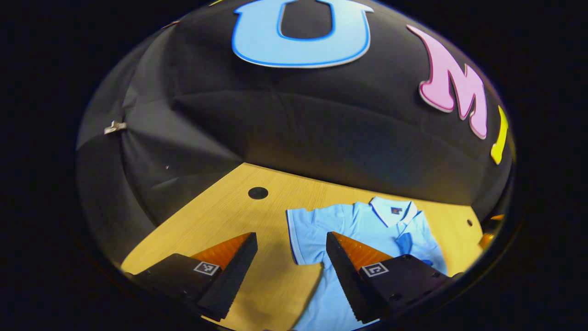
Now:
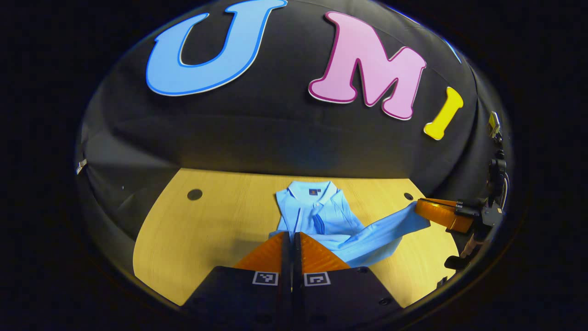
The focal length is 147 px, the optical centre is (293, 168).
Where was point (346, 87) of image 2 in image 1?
[446, 95]
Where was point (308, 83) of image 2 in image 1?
[419, 84]
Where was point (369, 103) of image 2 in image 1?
[462, 115]
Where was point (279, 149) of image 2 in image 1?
[378, 155]
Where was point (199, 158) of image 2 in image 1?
[274, 152]
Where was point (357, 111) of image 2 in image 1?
[453, 122]
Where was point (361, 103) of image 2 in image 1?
[457, 114]
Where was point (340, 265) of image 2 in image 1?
on the gripper
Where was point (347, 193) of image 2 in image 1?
[427, 216]
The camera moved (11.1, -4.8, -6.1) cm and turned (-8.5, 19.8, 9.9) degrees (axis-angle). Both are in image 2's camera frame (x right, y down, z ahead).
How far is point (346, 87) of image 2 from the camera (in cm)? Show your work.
In image 1: (446, 95)
Lens distortion: too large to triangulate
Depth by eye ≈ 25.4 cm
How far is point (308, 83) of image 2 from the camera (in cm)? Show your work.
In image 1: (419, 84)
Lens distortion: too large to triangulate
Depth by eye ≈ 25.0 cm
